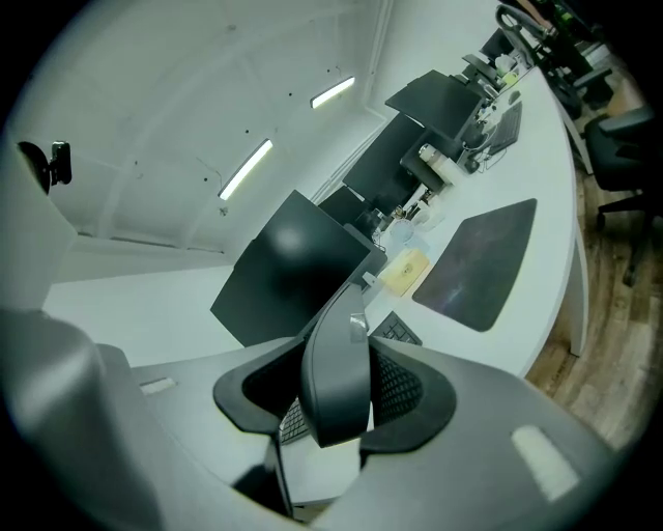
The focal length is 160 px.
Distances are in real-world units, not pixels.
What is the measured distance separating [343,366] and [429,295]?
284 millimetres

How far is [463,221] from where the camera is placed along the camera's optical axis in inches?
13.10

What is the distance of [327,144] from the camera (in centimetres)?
314.0

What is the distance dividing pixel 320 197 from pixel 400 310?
11.079ft

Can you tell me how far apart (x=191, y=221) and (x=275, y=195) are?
1.850 meters

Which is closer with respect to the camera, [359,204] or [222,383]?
[222,383]

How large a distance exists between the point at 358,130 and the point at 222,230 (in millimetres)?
4016

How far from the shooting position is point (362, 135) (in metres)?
3.068

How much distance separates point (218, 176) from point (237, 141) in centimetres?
72.3

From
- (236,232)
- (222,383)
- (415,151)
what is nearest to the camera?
(222,383)

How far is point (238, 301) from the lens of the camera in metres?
0.478

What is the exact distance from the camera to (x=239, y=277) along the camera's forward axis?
476mm

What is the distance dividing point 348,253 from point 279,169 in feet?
12.480

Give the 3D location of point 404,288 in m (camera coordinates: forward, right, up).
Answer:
(0.374, 0.183, -0.068)

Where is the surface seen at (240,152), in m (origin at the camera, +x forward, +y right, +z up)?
(2.286, -1.685, 2.007)

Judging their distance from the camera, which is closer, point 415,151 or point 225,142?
point 415,151

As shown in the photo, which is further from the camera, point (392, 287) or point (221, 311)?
point (221, 311)

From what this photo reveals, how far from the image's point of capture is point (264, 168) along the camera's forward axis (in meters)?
2.961

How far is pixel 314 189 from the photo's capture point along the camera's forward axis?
3260mm

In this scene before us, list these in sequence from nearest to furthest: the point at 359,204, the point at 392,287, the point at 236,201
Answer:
the point at 392,287 < the point at 359,204 < the point at 236,201

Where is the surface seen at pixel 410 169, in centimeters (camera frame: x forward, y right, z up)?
(62.6, 36.6, 43.4)

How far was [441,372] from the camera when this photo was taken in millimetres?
51

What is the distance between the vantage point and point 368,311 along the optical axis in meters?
0.490
